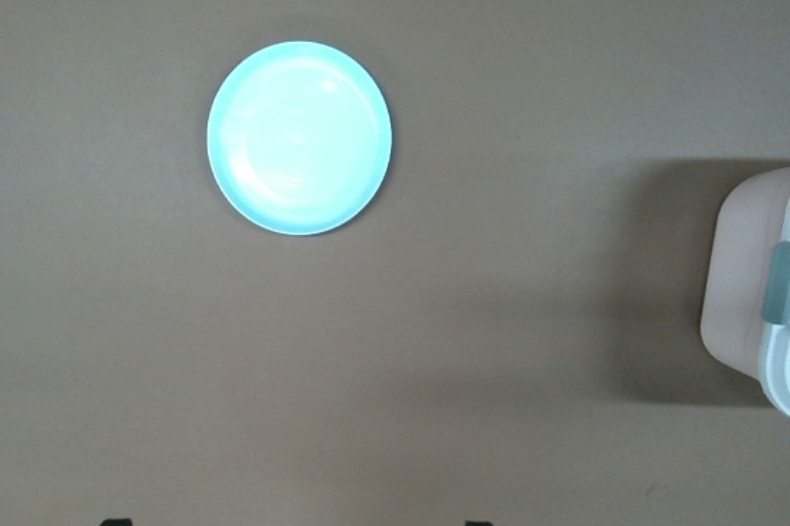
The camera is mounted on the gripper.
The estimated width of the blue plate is 184 mm.
